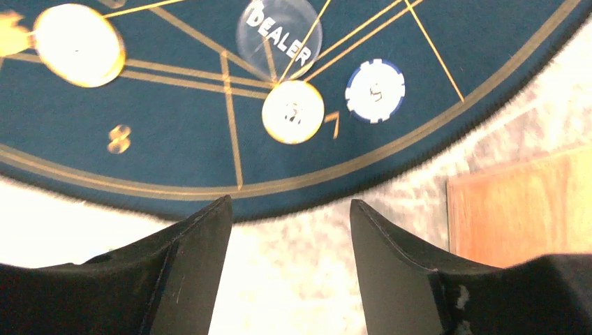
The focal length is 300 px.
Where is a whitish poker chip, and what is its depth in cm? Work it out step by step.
Position in the image: (375, 91)
Endpoints: (361, 119), (389, 62)
Size in pixels = √((389 − 361)² + (119 − 62)²) = 64 px
Real size ≈ 4.1 cm
Distance from the camera = focal length × real size / size in pixels = 300 × 4.1 / 64 = 19.2 cm
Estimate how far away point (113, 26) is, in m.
0.173
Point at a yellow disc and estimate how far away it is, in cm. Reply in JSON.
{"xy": [79, 43], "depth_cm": 17.4}
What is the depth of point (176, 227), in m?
0.102
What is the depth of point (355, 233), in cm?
13.3
